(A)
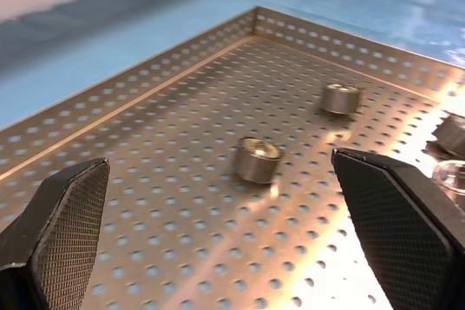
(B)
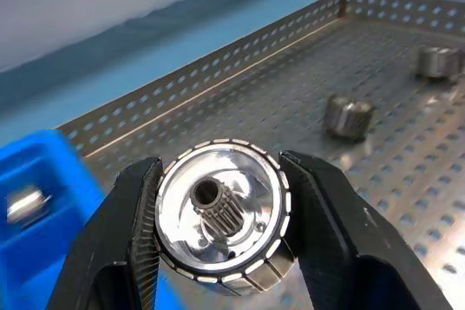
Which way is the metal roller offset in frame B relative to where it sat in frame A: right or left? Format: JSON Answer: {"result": "right"}
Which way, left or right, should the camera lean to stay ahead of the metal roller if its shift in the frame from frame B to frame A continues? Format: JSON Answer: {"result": "left"}
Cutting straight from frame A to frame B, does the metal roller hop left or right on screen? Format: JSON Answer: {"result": "right"}
